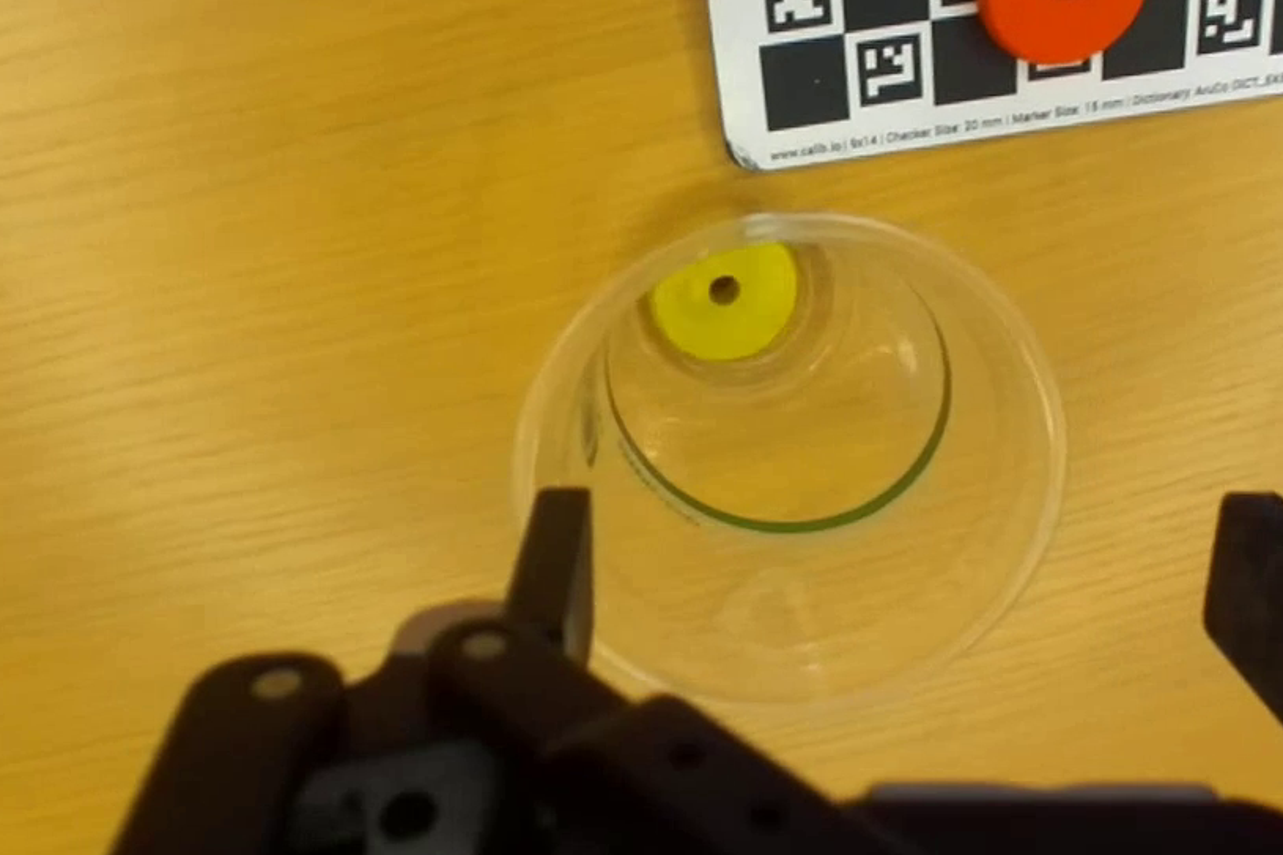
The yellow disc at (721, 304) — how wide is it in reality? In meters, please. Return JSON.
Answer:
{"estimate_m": 0.036}
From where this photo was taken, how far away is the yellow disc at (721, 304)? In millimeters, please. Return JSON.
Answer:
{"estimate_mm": 287}
